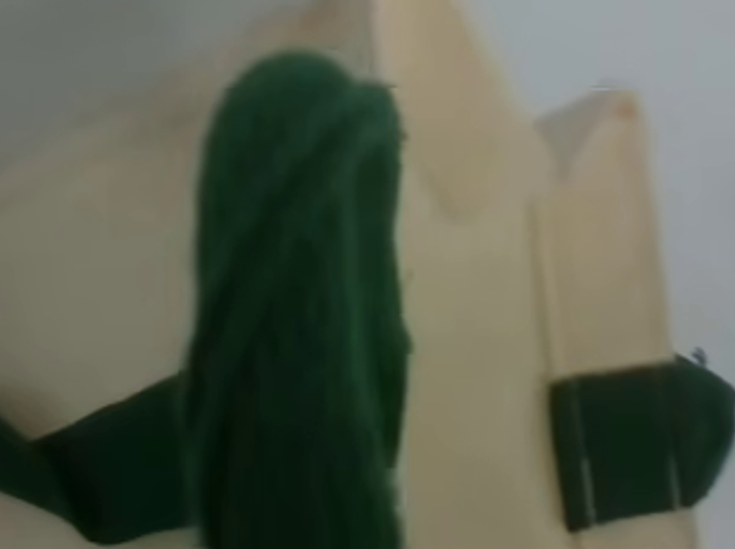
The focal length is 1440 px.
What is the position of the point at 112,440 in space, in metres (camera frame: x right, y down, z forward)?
(-0.079, 0.052, 0.445)

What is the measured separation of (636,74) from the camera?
54.5cm

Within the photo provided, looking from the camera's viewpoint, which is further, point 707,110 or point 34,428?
point 707,110

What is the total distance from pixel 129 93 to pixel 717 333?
0.23 metres

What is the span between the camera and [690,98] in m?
0.55

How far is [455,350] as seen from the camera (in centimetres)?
48.0

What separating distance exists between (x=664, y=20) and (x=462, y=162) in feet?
0.36

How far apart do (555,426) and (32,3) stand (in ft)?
0.77

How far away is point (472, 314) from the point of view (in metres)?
0.49

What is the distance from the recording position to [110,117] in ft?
1.65

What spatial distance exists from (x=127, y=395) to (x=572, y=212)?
169 mm

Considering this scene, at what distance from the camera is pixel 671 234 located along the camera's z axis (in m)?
0.53

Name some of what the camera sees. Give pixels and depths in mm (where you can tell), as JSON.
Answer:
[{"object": "bag", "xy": [484, 260], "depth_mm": 494}, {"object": "twisted handle", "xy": [298, 381]}]

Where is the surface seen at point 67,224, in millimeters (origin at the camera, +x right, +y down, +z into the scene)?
(-102, -17, 489)

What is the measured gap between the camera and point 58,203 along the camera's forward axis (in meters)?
0.49

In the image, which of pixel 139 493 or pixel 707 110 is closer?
pixel 139 493

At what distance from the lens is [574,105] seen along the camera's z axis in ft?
1.75
